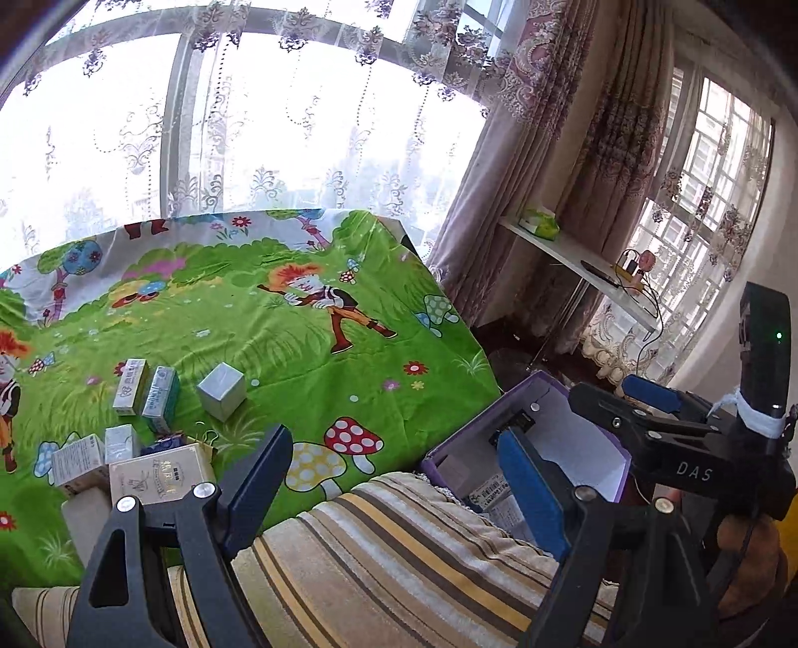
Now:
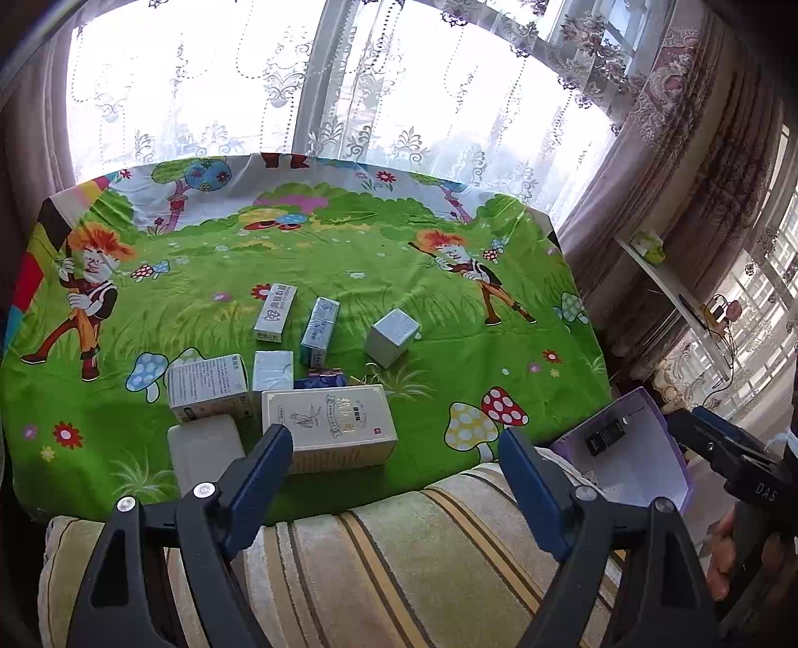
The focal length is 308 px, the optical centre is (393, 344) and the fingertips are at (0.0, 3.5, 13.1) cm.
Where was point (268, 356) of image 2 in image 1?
[114, 431]
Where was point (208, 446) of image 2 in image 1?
[87, 515]
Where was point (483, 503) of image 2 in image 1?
[291, 550]
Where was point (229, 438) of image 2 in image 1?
[99, 506]
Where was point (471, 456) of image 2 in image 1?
[313, 496]
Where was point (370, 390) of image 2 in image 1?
[188, 449]
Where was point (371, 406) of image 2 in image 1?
[188, 465]
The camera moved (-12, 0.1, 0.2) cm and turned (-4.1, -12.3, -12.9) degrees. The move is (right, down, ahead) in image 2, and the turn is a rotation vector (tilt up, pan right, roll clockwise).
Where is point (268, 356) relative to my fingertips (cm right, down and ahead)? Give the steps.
Match in image 1: (114, 431)
Lens distortion: too large to triangulate
Depth: about 24.1 cm
Right of the camera: about -10.4 cm
Down from the camera: about 0.9 cm
Offset = (right, down, depth) - fingertips = (-10.4, 0.9, 24.1) - (0.0, 3.5, 13.1) = (-10.4, -2.6, 11.0) cm
If I closed now, would that point be between the fingertips? no
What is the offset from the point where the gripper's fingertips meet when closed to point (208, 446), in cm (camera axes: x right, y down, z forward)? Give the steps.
Match in image 1: (87, 515)
Lens distortion: too large to triangulate
Depth: about 19.5 cm
Right of the camera: about -14.1 cm
Down from the camera: about 7.7 cm
Offset = (right, down, depth) - fingertips = (-14.1, 7.7, 19.5) - (0.0, 3.5, 13.1) = (-14.1, 4.2, 6.4) cm
If I closed now, would that point be between the fingertips? no
